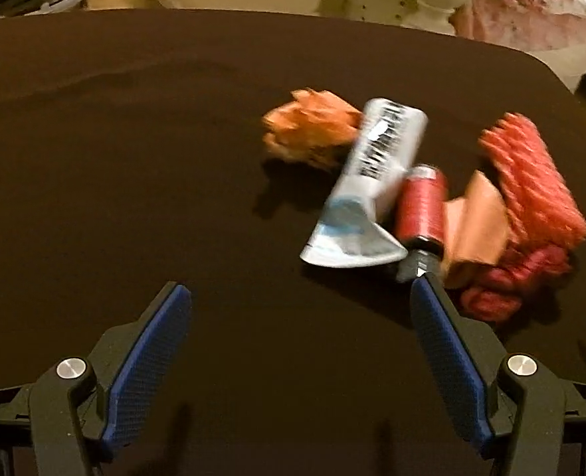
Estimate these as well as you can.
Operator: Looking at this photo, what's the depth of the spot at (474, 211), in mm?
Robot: 169 millimeters
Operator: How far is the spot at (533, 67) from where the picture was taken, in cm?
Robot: 34.3 centimeters
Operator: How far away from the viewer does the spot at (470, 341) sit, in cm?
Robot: 8.6 centimeters
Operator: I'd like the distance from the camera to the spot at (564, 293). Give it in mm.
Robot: 176 millimeters
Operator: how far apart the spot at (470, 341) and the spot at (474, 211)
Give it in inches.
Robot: 3.9 inches
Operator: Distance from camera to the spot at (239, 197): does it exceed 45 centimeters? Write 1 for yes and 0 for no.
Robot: 0
